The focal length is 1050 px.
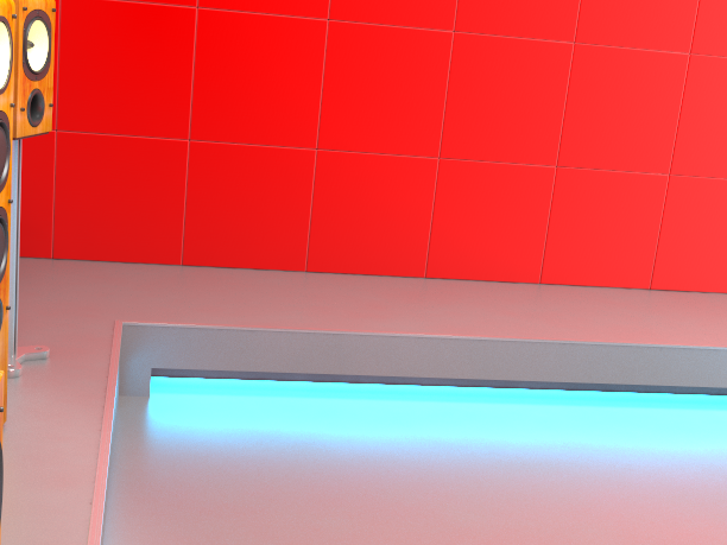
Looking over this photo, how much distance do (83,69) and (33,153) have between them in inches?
14.6

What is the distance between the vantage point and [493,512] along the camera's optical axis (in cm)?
288

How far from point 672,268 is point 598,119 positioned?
2.47 ft

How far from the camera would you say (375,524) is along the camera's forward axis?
2739 mm

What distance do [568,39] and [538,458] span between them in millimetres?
1805

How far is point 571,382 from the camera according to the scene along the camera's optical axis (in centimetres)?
395

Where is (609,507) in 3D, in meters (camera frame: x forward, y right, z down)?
(2.99, 0.69, 0.66)

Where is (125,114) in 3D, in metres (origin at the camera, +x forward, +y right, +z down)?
(3.98, -0.91, -0.60)

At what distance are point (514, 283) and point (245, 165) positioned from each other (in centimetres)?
124

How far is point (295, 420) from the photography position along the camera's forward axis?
133 inches

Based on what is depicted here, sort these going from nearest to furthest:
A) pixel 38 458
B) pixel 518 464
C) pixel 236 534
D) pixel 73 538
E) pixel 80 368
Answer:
pixel 73 538 < pixel 38 458 < pixel 236 534 < pixel 80 368 < pixel 518 464

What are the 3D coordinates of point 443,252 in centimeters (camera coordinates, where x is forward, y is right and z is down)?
(436, 33, -8)

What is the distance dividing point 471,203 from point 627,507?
1.66 meters

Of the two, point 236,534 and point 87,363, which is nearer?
point 236,534

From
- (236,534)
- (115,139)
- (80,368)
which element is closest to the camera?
(236,534)

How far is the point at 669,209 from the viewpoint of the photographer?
14.8ft

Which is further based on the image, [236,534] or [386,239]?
[386,239]

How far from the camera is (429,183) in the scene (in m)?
4.27

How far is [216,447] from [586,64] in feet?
7.31

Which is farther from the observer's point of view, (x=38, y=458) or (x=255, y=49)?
(x=255, y=49)

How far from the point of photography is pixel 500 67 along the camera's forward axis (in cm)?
421

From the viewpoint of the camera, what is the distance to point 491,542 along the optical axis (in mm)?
2712

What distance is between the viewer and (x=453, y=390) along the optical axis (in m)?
3.81
